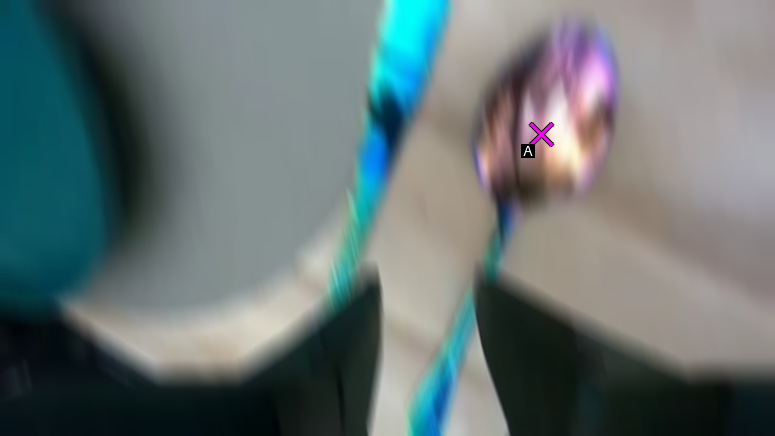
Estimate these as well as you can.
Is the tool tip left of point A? yes
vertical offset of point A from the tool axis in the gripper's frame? up by 3.6 cm
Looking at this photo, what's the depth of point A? approx. 14.0 cm
